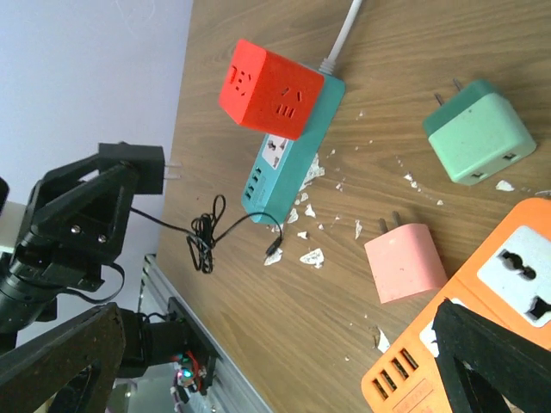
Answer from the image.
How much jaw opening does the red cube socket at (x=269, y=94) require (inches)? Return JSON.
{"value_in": 3.0}
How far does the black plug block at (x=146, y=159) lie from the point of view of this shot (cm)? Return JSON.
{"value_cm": 25.7}
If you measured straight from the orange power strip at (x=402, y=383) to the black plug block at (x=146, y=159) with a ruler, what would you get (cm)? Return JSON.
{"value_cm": 23.1}
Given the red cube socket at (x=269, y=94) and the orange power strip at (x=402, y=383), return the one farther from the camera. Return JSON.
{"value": "red cube socket"}
